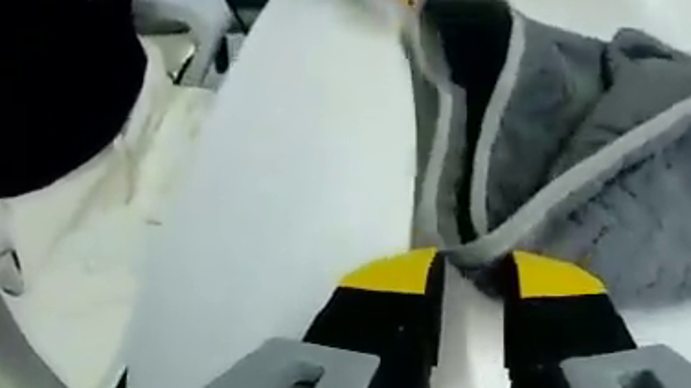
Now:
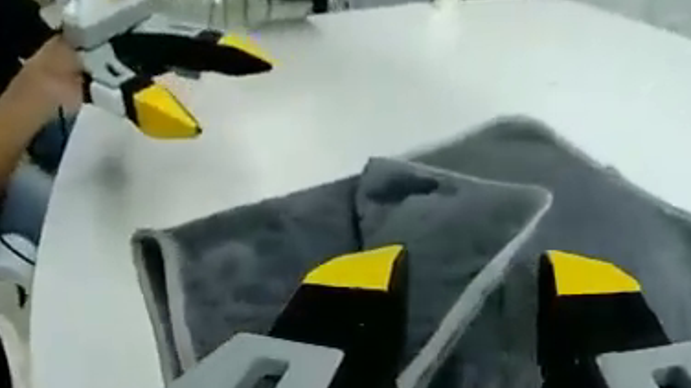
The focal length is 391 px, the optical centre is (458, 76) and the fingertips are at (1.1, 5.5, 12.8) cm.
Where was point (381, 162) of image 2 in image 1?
[634, 31]
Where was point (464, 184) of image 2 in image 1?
out of view
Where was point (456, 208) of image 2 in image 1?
[687, 71]
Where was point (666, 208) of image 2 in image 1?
out of view
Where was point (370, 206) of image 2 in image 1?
[619, 55]
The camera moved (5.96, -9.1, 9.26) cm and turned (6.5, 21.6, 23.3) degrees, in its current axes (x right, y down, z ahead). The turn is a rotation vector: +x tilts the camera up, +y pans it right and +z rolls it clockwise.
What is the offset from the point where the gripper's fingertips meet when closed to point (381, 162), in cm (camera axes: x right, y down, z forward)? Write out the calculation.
In image 1: (634, 31)
Lens distortion: too large to triangulate
Depth: about 25.5 cm
Right of the camera: about -5.2 cm
Down from the camera: about 5.8 cm
From the fingertips = (right, down, depth) - fingertips = (-5.2, 5.8, 25.5) - (1.1, 5.5, 12.8) = (-6.3, 0.3, 12.7) cm
Between the fingers? no
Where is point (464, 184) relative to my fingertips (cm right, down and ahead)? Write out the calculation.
In image 1: out of view, so can't triangulate
Depth: about 22.6 cm
Right of the camera: about 0.3 cm
Down from the camera: about 6.4 cm
From the fingertips = (right, down, depth) - fingertips = (0.3, 6.4, 22.6) - (1.1, 5.5, 12.8) = (-0.8, 0.9, 9.8) cm
Between the fingers? no
